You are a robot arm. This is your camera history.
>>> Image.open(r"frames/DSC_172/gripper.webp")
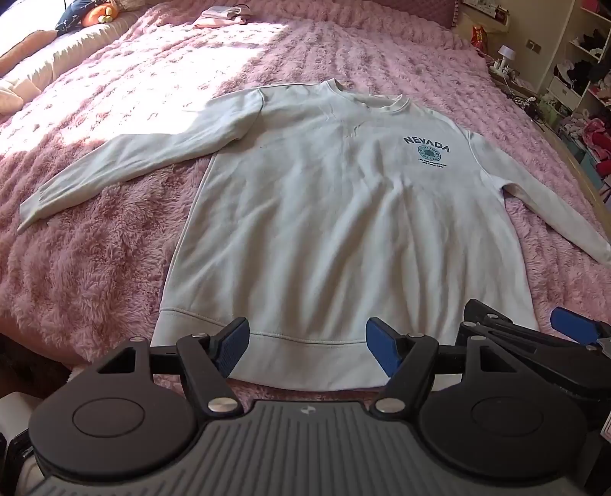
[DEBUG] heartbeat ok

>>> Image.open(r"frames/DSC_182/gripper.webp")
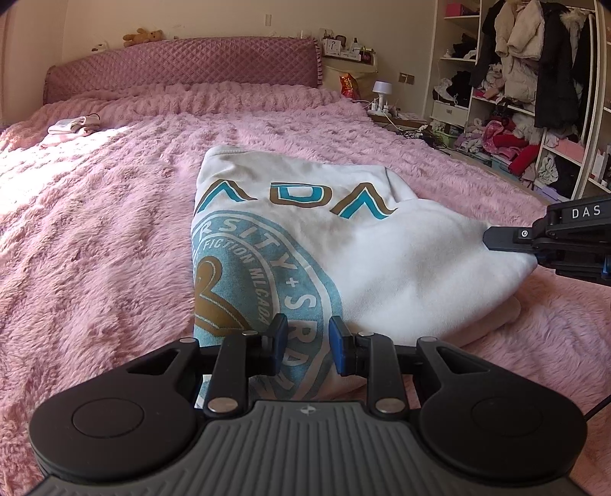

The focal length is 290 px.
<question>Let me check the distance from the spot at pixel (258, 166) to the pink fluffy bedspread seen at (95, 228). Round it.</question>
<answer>Looks like 22 centimetres.</answer>
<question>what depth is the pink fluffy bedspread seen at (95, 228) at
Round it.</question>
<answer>Roughly 26 centimetres.</answer>
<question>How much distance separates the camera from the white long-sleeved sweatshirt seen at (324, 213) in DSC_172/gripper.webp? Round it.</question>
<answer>35 centimetres or so.</answer>
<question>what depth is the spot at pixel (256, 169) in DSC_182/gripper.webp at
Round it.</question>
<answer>Approximately 36 centimetres.</answer>
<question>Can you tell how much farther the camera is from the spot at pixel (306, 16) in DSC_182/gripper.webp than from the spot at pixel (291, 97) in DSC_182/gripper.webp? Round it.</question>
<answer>Approximately 26 centimetres.</answer>
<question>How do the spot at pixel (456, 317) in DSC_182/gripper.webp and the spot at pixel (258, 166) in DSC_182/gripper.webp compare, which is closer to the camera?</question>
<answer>Pretty sure it's the spot at pixel (456, 317) in DSC_182/gripper.webp.</answer>
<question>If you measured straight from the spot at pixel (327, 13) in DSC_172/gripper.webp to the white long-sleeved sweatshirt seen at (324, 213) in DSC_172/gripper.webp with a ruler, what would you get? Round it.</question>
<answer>roughly 154 centimetres</answer>
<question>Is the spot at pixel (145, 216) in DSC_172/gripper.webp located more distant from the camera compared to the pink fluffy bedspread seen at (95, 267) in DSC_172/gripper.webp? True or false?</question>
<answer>true</answer>
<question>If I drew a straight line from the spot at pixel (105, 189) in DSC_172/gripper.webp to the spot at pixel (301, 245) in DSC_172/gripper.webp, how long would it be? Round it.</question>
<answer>30 centimetres or so.</answer>
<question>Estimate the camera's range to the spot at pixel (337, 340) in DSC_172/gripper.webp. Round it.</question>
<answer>It's 27 centimetres away.</answer>
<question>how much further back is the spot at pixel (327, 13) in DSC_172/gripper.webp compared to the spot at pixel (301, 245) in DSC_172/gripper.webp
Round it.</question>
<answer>Depth difference is 84 centimetres.</answer>
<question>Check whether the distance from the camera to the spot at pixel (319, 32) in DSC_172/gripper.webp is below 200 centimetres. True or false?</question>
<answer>true</answer>
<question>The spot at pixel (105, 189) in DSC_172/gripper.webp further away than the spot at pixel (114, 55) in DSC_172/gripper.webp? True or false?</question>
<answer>false</answer>
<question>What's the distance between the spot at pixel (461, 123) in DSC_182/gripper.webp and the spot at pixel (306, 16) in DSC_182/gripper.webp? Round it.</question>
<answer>Close to 160 centimetres.</answer>
